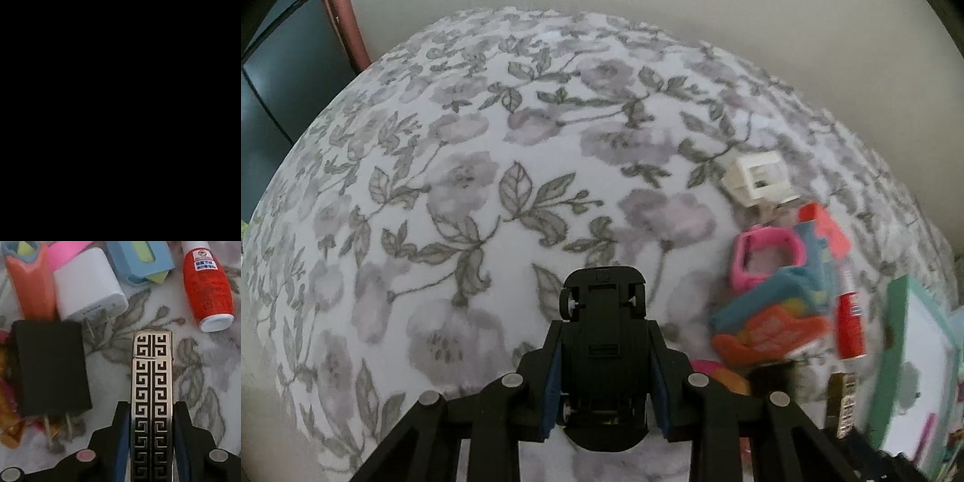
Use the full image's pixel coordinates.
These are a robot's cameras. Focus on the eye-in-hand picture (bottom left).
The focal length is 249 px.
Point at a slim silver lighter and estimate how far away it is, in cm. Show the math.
Pixel: (152, 370)
Endpoints: (130, 410), (172, 410)
Span in pixels = 172 − 130 = 42 px
Actual span ≈ 1.9 cm
Depth = focal length × actual span ÷ span in pixels = 249 × 1.9 ÷ 42 = 11.3 cm
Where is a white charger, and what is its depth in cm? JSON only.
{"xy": [89, 287], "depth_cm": 14.2}
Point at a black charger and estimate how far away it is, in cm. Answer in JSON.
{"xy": [49, 366], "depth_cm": 12.0}
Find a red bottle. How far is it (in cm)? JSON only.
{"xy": [208, 279], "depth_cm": 14.1}
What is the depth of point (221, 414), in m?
0.13
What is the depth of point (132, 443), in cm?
10.5
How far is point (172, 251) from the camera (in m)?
0.17
